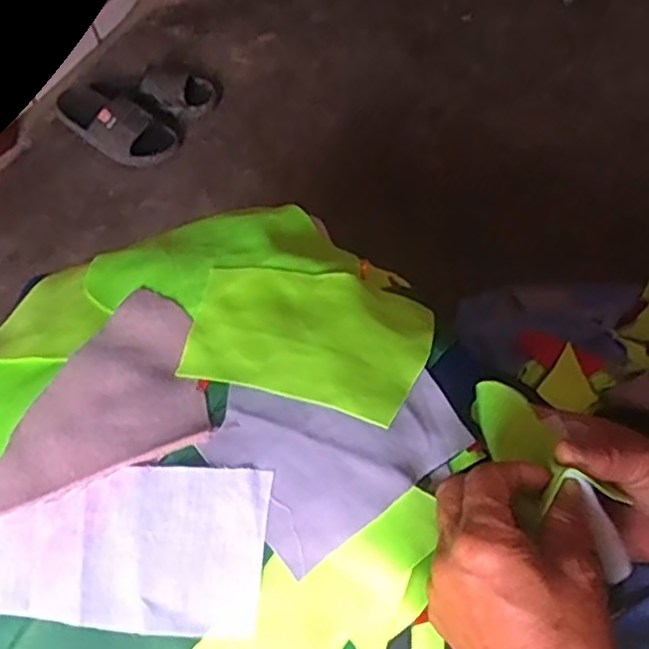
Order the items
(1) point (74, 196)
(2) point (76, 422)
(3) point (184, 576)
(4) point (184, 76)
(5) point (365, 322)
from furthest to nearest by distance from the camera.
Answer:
(4) point (184, 76), (1) point (74, 196), (5) point (365, 322), (2) point (76, 422), (3) point (184, 576)

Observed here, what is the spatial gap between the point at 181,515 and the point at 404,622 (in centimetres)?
13.3

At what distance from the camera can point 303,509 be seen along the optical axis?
0.353 metres

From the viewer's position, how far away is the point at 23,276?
113.7 cm

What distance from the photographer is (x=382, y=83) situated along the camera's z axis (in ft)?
5.119

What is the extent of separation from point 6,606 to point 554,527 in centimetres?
27.5

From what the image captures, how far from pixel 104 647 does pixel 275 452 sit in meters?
0.126

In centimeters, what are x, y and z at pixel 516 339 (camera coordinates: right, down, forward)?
(25.1, 2.0, 88.7)

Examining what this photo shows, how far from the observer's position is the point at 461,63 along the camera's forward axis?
4.879 ft

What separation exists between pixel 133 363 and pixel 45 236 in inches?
34.98

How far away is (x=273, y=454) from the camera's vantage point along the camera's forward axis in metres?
0.362

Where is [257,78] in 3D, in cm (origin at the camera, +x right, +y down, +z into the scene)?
(-14.1, -51.8, 143.0)

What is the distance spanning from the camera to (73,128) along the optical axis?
1.322 meters

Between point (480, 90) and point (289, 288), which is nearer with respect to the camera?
point (289, 288)

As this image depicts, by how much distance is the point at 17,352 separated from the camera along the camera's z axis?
419 mm

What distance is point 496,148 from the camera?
1.435 metres

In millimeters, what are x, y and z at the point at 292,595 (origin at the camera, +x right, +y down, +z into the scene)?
(-16, 137, 343)

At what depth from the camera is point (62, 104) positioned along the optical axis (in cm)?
130.8

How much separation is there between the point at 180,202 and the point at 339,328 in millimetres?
901

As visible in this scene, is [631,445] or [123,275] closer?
[631,445]

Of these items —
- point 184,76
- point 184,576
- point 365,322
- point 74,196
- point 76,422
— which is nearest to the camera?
point 184,576

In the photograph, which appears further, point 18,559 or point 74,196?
point 74,196

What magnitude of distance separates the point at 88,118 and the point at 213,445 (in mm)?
1091
